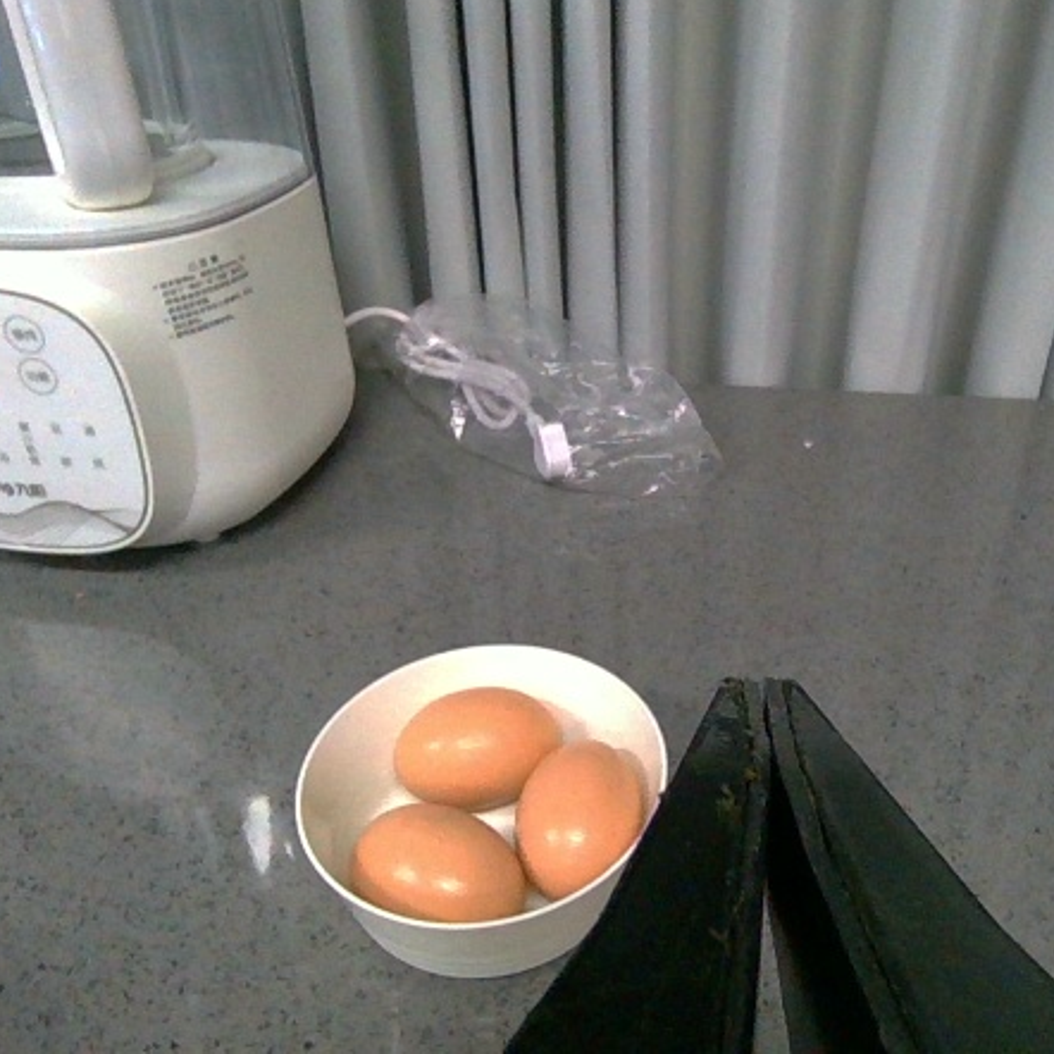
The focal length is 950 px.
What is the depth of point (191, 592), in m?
0.468
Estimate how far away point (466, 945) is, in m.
0.269
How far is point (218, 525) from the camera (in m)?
0.480
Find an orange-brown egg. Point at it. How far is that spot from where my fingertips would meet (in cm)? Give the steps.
Where the fingertips would meet: pixel (733, 706), depth ~ 10.0 cm
Orange-brown egg: pixel (428, 862), depth ~ 28.4 cm
Forward = object depth - fingertip depth = 28.4 - 10.0 = 18.4 cm
Right of the fingertips ~ -7.7 cm
Down from the fingertips ~ 8.8 cm
Total distance = sqrt(forward**2 + right**2 + down**2) = sqrt(18.4**2 + (-7.7)**2 + 8.8**2) = 21.8 cm
